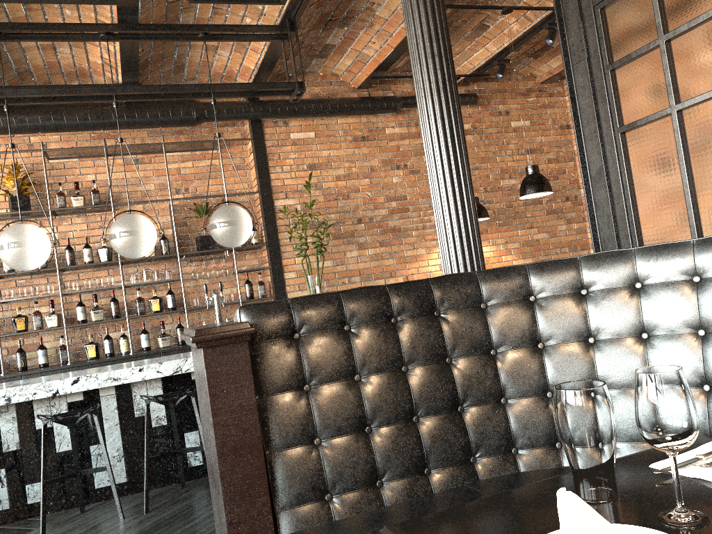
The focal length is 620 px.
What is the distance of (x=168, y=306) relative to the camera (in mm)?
6380

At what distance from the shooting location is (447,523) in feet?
3.68

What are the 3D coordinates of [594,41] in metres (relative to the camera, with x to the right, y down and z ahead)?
(1.15, -1.09, 2.97)

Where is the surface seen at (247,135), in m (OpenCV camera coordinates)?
(-1.22, -1.48, 6.94)

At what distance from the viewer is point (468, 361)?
2.21m

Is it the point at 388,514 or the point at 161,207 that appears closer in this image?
the point at 388,514

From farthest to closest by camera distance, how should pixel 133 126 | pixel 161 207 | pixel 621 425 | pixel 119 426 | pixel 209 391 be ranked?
1. pixel 161 207
2. pixel 133 126
3. pixel 119 426
4. pixel 621 425
5. pixel 209 391

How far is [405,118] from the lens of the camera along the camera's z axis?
725cm

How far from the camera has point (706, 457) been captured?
123 centimetres

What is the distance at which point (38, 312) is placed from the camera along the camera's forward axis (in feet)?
19.5

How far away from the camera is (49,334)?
20.3 feet

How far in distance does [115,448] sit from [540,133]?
6143mm

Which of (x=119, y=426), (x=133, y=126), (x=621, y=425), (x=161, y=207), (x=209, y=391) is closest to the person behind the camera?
(x=209, y=391)

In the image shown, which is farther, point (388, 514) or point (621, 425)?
point (621, 425)

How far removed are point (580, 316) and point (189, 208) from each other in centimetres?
517

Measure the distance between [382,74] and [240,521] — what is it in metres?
5.67

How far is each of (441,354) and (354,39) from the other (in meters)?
4.72

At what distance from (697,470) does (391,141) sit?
247 inches

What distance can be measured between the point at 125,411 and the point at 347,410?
2.90 metres

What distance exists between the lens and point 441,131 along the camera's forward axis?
2.82 m

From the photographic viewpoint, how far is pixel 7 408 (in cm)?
414

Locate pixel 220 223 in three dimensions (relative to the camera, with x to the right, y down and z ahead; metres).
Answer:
(-1.03, -0.33, 4.72)
